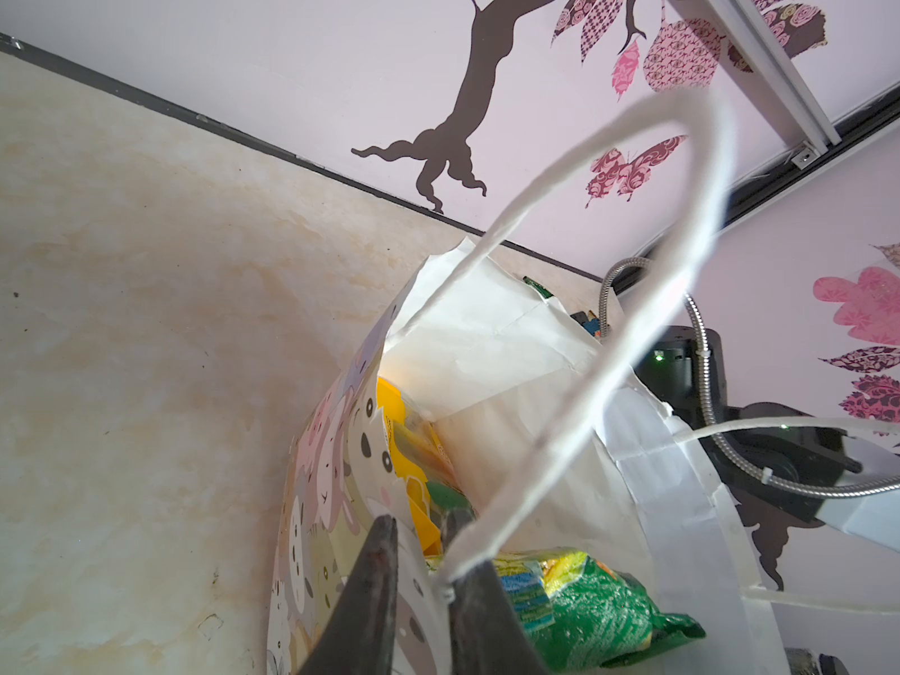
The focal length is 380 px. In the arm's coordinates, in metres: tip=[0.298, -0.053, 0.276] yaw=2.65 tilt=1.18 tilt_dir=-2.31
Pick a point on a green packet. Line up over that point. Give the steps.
Green packet: at (591, 620)
Going straight down, the gripper lands at: (411, 540)
Gap right in the image ≈ 0.112 m
Gap up in the image ≈ -0.015 m
Image right, in the arm's axes = (cos(yaw), sin(yaw)) = (cos(2.65), sin(2.65)) = (-0.882, 0.472)
Image up, in the arm's axes = (-sin(yaw), cos(yaw)) = (-0.472, -0.882)
Move = gap right × image right + gap up × image up = 0.112 × (-0.882, 0.472) + (-0.015) × (-0.472, -0.882) = (-0.092, 0.066) m
New position = tip + move = (0.298, -0.053) + (-0.092, 0.066) = (0.206, 0.013) m
Length of the move = √((-0.092)² + 0.066²) = 0.113 m
Lined up before moving (within 0.02 m)? 0.113 ≥ 0.02, so no
